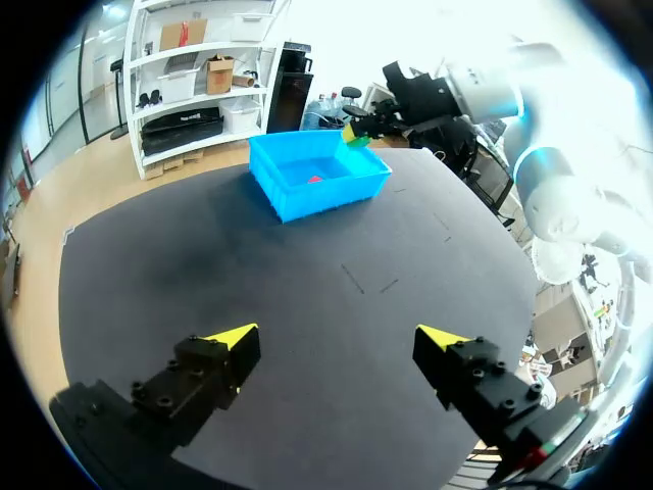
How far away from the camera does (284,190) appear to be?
0.27m

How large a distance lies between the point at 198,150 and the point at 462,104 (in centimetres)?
184.9

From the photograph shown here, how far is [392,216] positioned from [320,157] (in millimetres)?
212

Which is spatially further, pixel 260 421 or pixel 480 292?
pixel 480 292

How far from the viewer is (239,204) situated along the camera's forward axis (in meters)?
0.32

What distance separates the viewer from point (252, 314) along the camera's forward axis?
0.762 feet

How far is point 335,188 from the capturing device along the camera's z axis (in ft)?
1.07

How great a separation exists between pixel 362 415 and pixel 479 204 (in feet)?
2.45

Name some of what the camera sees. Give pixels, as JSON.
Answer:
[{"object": "red cube", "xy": [313, 179]}]

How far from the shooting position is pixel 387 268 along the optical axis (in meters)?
0.33

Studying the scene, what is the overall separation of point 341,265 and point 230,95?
5.157 feet

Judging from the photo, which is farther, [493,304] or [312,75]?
[312,75]

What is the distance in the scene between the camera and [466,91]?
0.525 ft

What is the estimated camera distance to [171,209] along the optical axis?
0.904ft

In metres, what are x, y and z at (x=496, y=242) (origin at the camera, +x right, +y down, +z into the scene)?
(0.490, -0.022, 0.524)

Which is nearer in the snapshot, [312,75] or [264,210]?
[264,210]

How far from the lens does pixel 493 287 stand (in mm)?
393

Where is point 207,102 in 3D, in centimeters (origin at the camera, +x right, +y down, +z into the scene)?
(-111.2, -127.3, 128.1)
